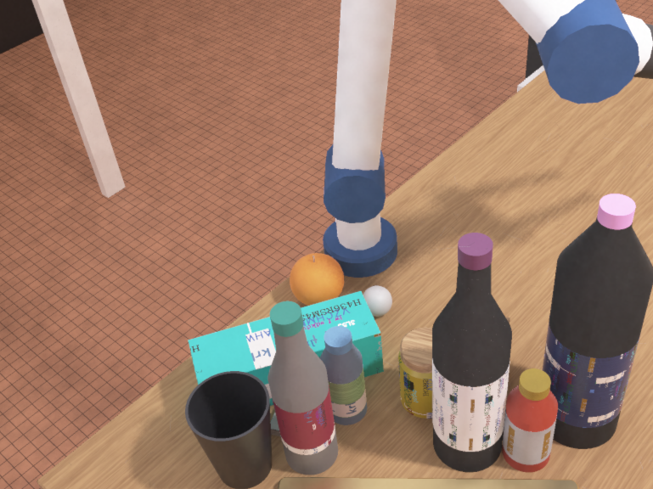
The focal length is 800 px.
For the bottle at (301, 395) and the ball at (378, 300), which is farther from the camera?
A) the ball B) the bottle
A
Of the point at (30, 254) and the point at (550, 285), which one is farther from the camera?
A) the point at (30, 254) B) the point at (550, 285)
A
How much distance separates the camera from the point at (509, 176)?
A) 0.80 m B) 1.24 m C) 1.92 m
B
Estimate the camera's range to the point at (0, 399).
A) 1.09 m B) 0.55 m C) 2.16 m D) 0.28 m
C
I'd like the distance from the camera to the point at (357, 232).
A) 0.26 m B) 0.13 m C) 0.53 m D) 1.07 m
D
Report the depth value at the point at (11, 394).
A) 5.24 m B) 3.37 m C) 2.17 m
C
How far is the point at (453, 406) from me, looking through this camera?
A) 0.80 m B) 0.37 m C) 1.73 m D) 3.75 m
A
